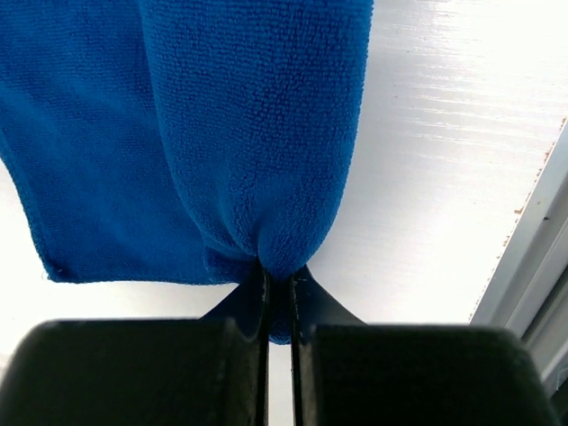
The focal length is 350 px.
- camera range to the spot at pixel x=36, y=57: 134 millimeters
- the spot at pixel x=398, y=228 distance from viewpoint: 146 millimeters
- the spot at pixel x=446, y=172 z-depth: 129 millimeters
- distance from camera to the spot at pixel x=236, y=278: 152 millimeters
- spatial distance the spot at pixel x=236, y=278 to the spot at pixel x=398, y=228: 72 millimeters
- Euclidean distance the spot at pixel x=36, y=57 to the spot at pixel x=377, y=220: 148 millimeters
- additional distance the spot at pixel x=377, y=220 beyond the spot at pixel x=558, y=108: 36 millimeters
